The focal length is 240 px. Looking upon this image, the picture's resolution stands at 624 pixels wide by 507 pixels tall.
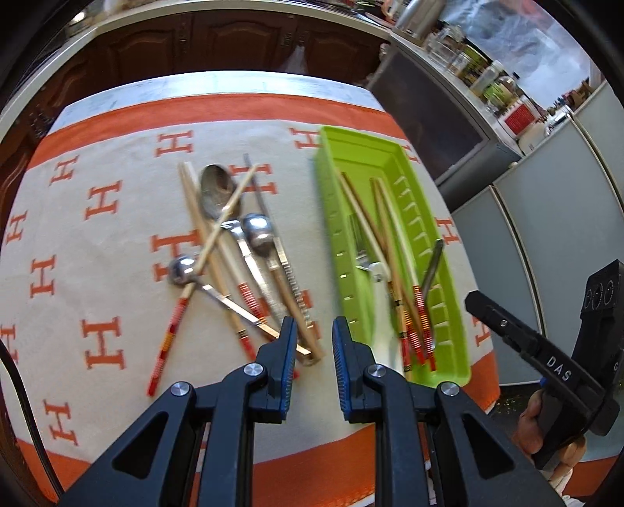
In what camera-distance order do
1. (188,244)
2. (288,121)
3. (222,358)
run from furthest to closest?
1. (288,121)
2. (188,244)
3. (222,358)

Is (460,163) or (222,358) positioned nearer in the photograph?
(222,358)

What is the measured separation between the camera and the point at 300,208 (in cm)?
24.6

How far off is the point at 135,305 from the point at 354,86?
55.8 cm

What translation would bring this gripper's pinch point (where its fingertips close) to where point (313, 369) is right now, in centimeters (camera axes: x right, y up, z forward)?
(0.3, -5.6, 6.2)

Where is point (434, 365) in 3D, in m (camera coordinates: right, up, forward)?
(0.122, -0.099, 0.199)

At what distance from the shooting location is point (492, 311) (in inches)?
5.50

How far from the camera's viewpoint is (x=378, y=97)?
76.2 cm

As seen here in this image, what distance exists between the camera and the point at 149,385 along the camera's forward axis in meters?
0.144

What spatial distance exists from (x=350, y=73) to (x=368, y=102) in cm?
60.4

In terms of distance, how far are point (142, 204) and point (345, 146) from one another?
24.3 centimetres

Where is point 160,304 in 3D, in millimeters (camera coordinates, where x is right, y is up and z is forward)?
(-127, -33, 172)

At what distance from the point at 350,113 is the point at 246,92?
0.586 ft

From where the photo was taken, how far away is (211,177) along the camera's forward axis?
0.203 m

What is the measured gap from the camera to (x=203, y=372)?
0.542 feet

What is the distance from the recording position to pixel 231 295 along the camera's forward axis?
0.195 m

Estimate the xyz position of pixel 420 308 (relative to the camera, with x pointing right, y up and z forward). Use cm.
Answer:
(11.2, -4.4, 22.3)

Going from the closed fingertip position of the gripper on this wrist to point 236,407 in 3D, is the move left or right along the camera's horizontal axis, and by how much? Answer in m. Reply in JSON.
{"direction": "left", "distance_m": 0.022}

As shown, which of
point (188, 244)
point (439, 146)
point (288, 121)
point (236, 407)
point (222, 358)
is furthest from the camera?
point (439, 146)

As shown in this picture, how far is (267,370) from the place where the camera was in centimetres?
8.0

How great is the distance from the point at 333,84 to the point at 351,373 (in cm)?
52.0

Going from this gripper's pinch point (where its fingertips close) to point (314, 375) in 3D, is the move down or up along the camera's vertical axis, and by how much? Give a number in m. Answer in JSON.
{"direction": "down", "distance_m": 0.061}

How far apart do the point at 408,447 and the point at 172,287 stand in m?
0.200

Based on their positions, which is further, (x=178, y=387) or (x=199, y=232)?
(x=199, y=232)

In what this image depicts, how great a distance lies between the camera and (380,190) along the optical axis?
0.291m

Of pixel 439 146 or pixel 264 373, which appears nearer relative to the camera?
pixel 264 373

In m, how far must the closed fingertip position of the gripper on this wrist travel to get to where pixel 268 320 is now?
0.077
